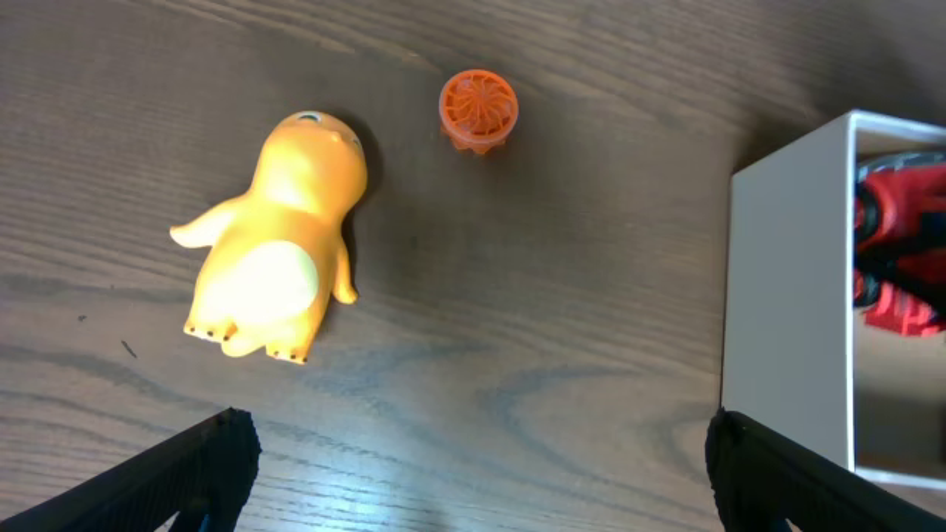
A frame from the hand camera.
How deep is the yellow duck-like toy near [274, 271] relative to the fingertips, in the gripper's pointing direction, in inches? The forward offset of the yellow duck-like toy near [274, 271] from the gripper's fingertips along the tool axis is 5.6 in.
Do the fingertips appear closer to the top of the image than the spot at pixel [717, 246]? No.
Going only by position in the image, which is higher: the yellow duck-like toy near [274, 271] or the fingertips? The yellow duck-like toy near [274, 271] is higher in the image.
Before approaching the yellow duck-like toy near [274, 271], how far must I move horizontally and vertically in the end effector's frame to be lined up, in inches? The sideways and vertical offset from the gripper's axis to the yellow duck-like toy near [274, 271] is 4.0 in left and 1.4 in down.
